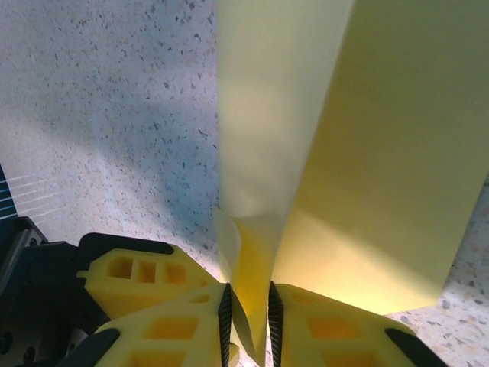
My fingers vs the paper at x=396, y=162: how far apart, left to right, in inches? Right: 1.6 in
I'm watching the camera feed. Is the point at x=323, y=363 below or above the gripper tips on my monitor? Below
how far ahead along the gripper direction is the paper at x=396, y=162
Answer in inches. 0.4 in
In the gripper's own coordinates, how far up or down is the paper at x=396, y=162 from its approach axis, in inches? Up: 1.6 in
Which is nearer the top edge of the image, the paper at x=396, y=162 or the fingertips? The paper at x=396, y=162
